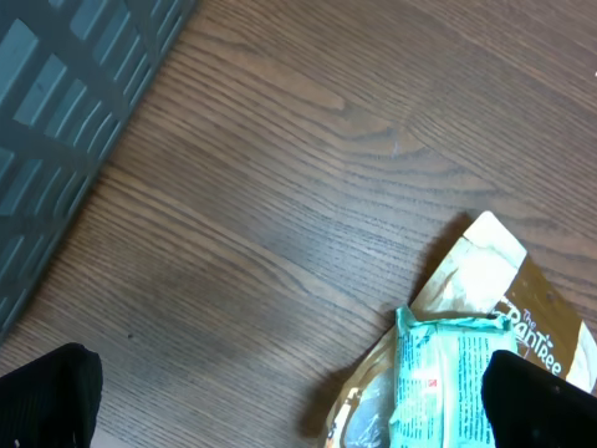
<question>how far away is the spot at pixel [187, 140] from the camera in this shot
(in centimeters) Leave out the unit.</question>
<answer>28.1</answer>
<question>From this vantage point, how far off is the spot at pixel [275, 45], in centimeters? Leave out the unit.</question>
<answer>29.0</answer>
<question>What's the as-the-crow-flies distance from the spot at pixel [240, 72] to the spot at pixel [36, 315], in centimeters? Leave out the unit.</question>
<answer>21.8</answer>
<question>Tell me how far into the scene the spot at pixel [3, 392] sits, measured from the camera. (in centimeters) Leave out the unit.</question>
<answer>6.7</answer>
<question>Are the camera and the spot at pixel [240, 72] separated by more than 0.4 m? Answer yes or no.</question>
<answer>no</answer>
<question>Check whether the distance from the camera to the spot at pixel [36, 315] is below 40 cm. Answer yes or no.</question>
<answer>yes</answer>
